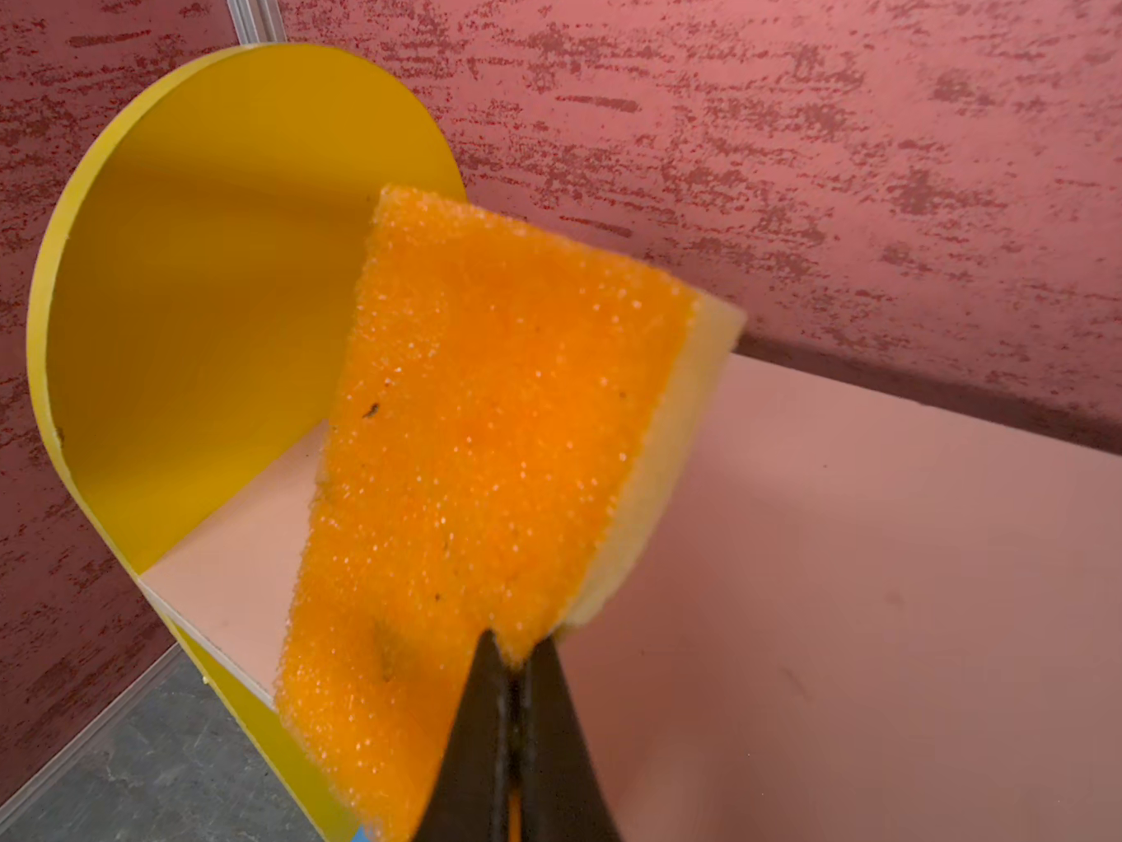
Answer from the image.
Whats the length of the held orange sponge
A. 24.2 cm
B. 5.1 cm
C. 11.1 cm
C
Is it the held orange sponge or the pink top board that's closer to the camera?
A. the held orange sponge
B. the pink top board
A
